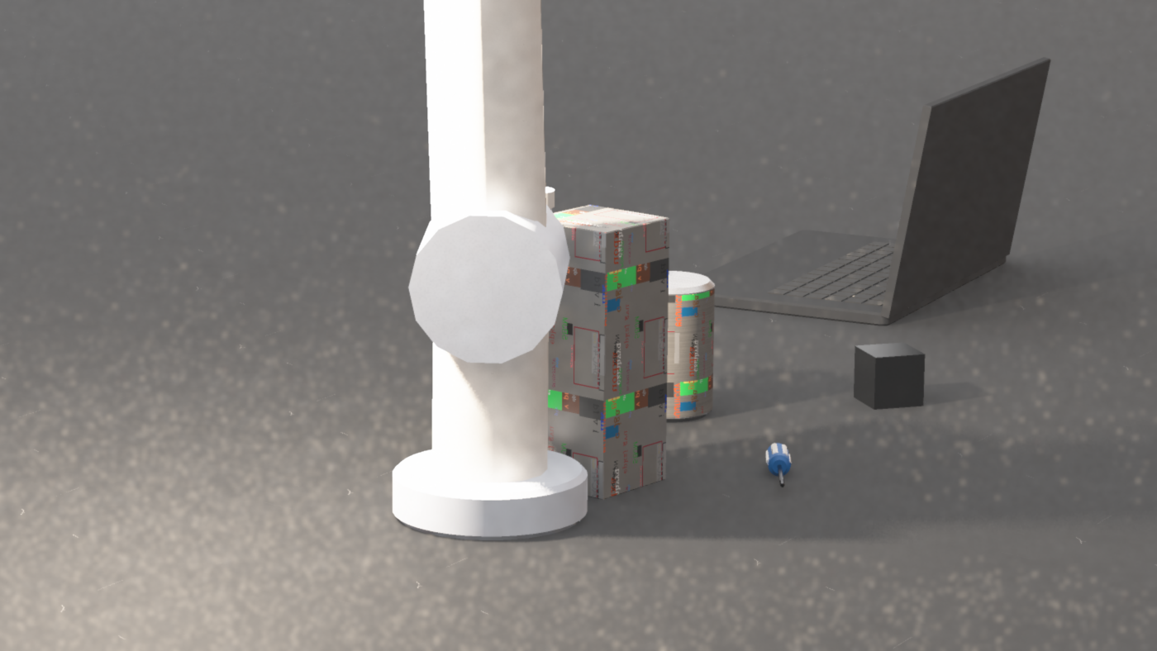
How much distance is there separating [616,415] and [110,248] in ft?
3.31

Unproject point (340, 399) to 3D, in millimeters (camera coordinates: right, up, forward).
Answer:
(-195, -60, 2981)

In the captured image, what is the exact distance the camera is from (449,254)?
8.365 feet

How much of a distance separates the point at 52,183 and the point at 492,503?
1.43 m

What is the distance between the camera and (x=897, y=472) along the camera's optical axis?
2777mm

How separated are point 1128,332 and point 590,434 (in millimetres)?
741

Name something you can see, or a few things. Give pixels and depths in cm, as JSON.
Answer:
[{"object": "box", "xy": [611, 349], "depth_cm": 267.3}, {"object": "cube", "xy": [889, 376], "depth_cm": 296.3}]

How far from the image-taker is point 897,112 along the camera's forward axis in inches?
172.64

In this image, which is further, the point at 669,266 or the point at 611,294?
the point at 669,266

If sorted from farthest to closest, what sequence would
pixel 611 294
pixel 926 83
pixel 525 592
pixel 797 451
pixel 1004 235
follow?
pixel 926 83, pixel 1004 235, pixel 797 451, pixel 611 294, pixel 525 592

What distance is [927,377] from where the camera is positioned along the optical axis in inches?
121.10

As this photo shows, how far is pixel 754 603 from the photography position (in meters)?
2.44

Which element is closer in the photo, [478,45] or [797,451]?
[478,45]

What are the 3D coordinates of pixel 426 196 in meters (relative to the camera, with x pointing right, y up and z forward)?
(-0.161, 0.136, 3.840)

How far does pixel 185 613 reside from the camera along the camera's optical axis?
2412 millimetres

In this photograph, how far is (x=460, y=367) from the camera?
259.0 cm

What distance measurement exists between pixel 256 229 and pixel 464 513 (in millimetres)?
1132

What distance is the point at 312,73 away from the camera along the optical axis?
4.63 meters
